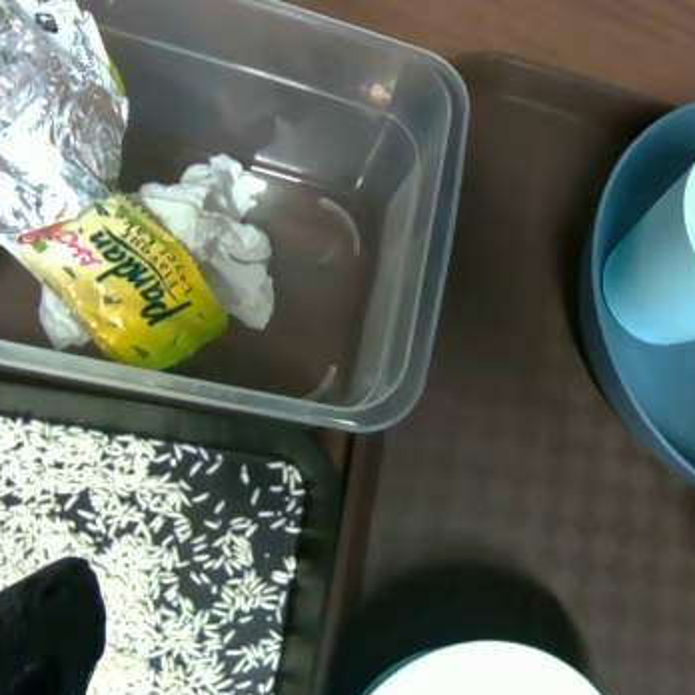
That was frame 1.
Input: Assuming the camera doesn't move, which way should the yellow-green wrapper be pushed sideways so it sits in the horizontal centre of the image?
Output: Right
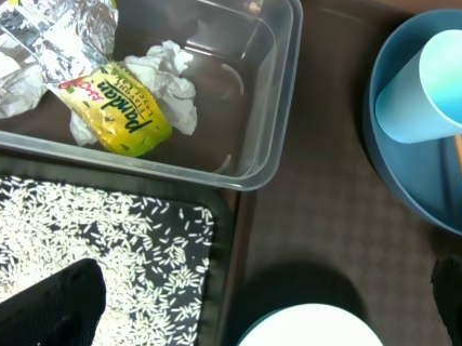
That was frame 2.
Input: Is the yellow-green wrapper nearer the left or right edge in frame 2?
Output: Left
